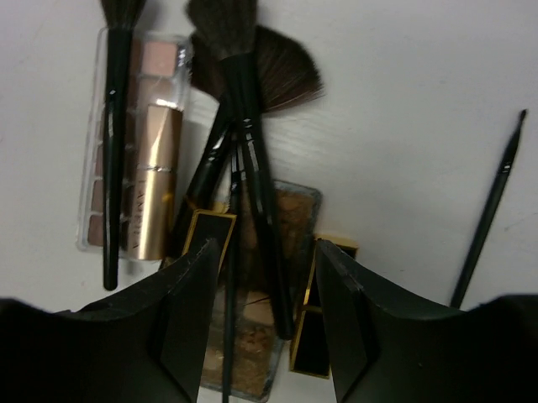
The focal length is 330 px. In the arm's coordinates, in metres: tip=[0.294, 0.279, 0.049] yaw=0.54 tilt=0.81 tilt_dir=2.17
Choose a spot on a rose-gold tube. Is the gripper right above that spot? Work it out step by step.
Rose-gold tube: pixel (152, 210)
Spot straight below the gripper: (270, 236)
Offset right in the image ≈ -0.061 m
Offset up in the image ≈ 0.015 m
Image right, in the arm's axes = (cos(yaw), sin(yaw)) = (cos(0.54), sin(0.54)) = (0.858, 0.514)
Image up, in the arm's axes = (-sin(yaw), cos(yaw)) = (-0.514, 0.858)
Move = offset right × image right + offset up × image up = -0.061 × (0.858, 0.514) + 0.015 × (-0.514, 0.858) = (-0.060, -0.018) m
New position = tip + move = (0.294, 0.279) + (-0.060, -0.018) = (0.234, 0.261) m
Length of the move = √((-0.060)² + (-0.018)²) = 0.063 m
Lined up (within 0.02 m)? 0.063 ≥ 0.02, so no
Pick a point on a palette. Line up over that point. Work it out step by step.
Palette: pixel (160, 77)
Spot straight below the gripper: (270, 236)
Offset right in the image ≈ -0.063 m
Offset up in the image ≈ 0.089 m
Image right, in the arm's axes = (cos(yaw), sin(yaw)) = (cos(0.54), sin(0.54)) = (0.858, 0.514)
Image up, in the arm's axes = (-sin(yaw), cos(yaw)) = (-0.514, 0.858)
Move = offset right × image right + offset up × image up = -0.063 × (0.858, 0.514) + 0.089 × (-0.514, 0.858) = (-0.100, 0.044) m
New position = tip + move = (0.294, 0.279) + (-0.100, 0.044) = (0.194, 0.323) m
Length of the move = √((-0.100)² + 0.044²) = 0.109 m
Lined up already (within 0.02 m)? 0.109 ≥ 0.02, so no
